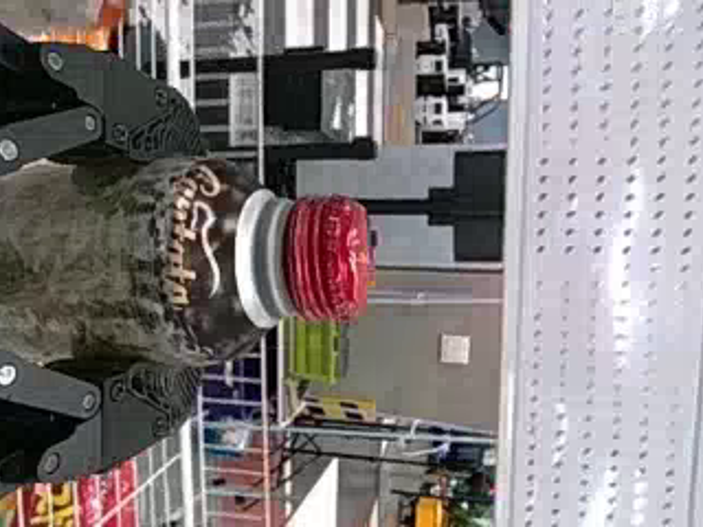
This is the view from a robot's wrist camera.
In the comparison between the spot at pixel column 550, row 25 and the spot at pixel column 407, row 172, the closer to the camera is the spot at pixel column 550, row 25.
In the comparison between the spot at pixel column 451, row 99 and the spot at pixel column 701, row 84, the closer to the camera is the spot at pixel column 701, row 84.
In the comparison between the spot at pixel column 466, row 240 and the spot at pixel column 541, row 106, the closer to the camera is the spot at pixel column 541, row 106.
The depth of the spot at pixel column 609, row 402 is 43.1 cm.
